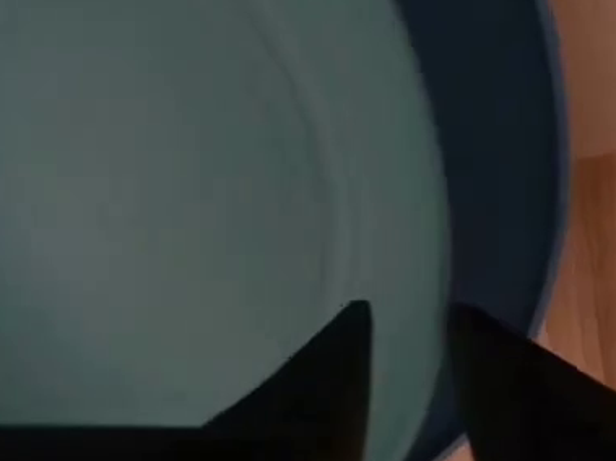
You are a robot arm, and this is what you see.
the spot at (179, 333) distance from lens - 18.2 centimeters
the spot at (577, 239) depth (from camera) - 12.7 centimeters
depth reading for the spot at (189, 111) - 15.3 centimeters
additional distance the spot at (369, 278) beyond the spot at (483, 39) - 3.0 centimeters
